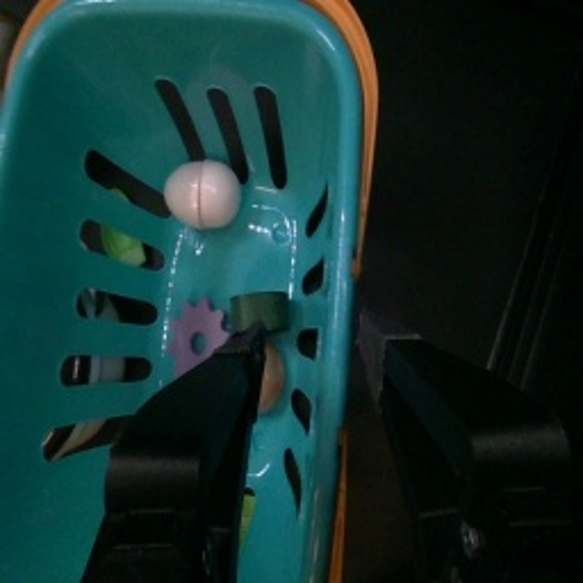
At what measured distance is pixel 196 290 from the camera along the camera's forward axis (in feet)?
0.890

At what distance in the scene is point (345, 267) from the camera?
0.425ft

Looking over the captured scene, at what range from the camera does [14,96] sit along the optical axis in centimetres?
16.7

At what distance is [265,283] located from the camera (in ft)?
0.873

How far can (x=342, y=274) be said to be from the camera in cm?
12.9

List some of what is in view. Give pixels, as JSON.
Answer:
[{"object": "basket", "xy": [206, 253]}]
